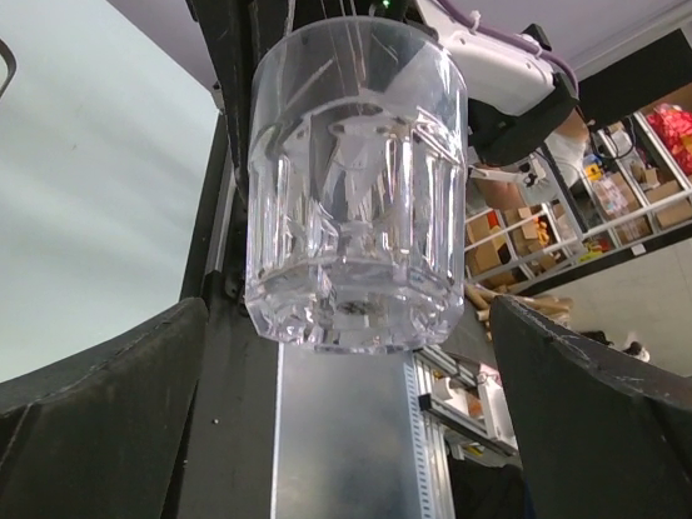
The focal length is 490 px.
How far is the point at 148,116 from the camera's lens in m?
0.636

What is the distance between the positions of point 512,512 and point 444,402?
0.282 meters

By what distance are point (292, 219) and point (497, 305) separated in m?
0.065

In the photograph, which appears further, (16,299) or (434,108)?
(16,299)

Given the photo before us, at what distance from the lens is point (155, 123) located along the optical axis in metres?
0.643

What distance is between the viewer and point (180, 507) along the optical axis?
1.509 ft

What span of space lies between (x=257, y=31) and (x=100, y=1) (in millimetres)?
600

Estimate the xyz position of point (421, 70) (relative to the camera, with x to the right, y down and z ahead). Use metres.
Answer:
(0.024, -0.061, 0.155)

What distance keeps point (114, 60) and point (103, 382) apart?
0.654 meters

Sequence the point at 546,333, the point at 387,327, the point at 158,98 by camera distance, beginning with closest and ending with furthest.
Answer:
the point at 546,333 → the point at 387,327 → the point at 158,98

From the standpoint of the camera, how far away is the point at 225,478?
0.512m

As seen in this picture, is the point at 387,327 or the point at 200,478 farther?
the point at 200,478

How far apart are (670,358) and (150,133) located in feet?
17.781

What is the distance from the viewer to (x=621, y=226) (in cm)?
421.1

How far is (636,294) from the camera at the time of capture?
4458 mm

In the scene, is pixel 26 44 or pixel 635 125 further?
pixel 635 125

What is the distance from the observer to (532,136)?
51.1cm

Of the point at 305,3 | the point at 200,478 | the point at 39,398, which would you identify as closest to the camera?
the point at 39,398

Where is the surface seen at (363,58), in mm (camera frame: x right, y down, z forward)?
(5, -63, 151)

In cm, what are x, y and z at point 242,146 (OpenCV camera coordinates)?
(-4.0, -4.3, 18.7)

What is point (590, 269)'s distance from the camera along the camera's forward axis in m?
4.449

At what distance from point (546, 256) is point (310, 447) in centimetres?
419.2

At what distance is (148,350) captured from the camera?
4.27 inches
